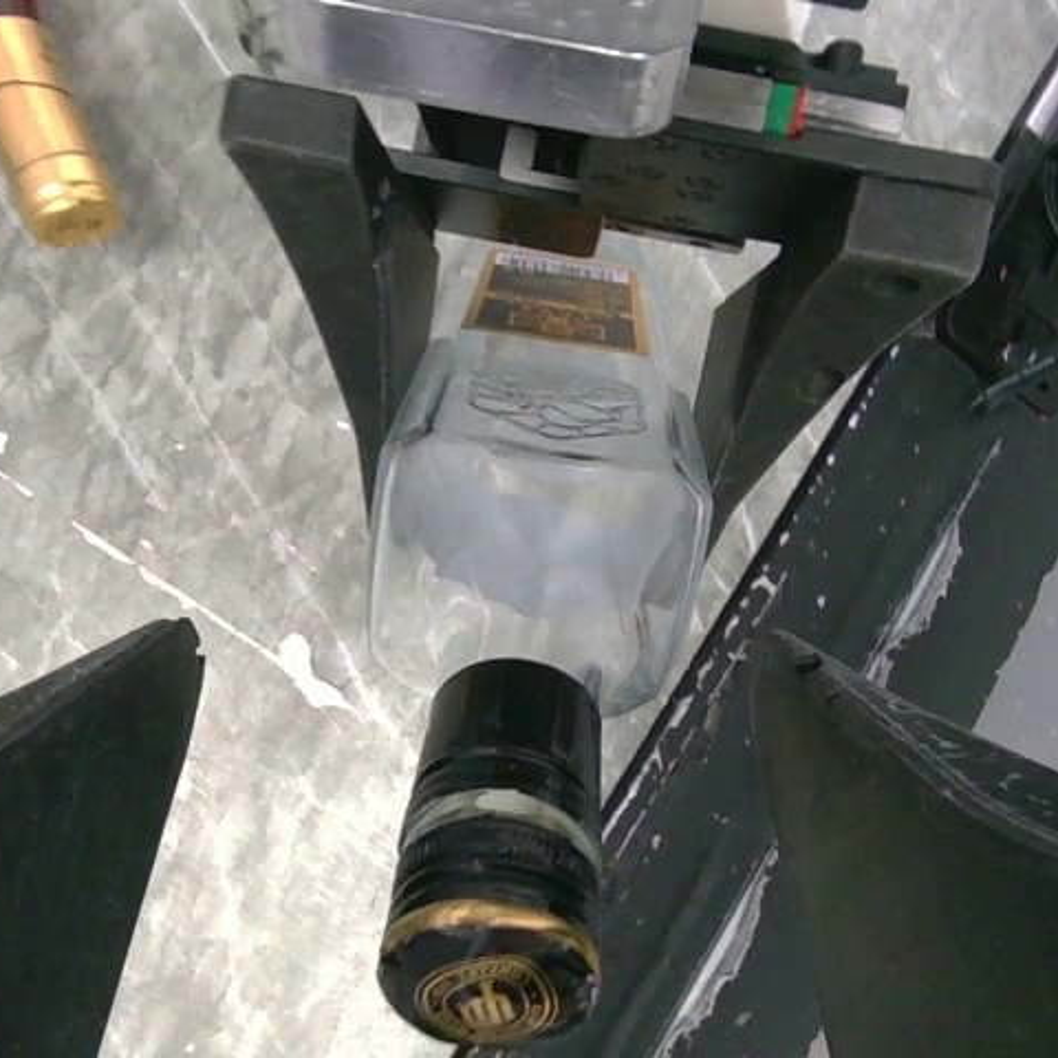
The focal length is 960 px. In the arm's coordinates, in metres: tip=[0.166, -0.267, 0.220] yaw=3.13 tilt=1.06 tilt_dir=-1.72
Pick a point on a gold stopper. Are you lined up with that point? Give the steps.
Gold stopper: pixel (3, 56)
Where the gripper would land, going straight down: (449, 651)
Error right in the picture ≈ -0.119 m
Error up in the picture ≈ 0.177 m
Picture right, in the arm's axes = (cos(yaw), sin(yaw)) = (cos(3.13), sin(3.13)) = (-1.000, 0.012)
Picture up, in the arm's axes = (-sin(yaw), cos(yaw)) = (-0.012, -1.000)
Move = error right · picture right + error up · picture up = -0.119 · (-1.000, 0.012) + 0.177 · (-0.012, -1.000) = (0.117, -0.178) m
New position = tip + move = (0.166, -0.267) + (0.117, -0.178) = (0.283, -0.445) m
Distance to move = √(0.117² + (-0.178)²) = 0.213 m
Lined up (within 0.02 m)? 0.213 ≥ 0.02, so no
